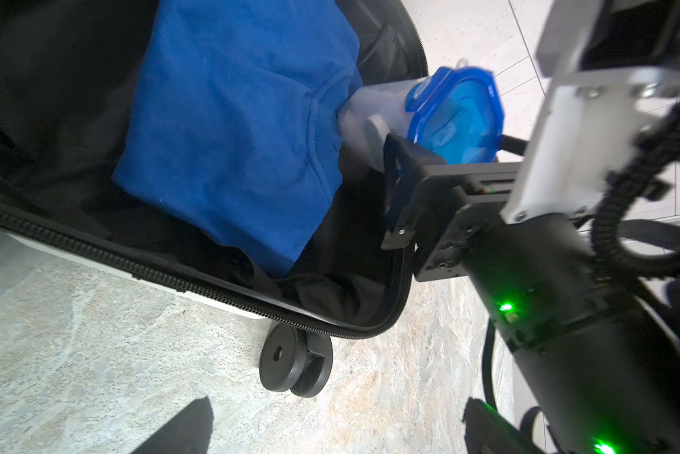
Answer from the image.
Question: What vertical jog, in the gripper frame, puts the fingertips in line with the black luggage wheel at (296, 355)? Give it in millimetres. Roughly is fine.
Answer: down: 80

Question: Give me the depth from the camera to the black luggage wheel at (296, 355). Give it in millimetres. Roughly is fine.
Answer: 222

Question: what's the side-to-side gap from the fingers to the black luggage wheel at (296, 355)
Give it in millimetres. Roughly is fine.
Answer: left: 33

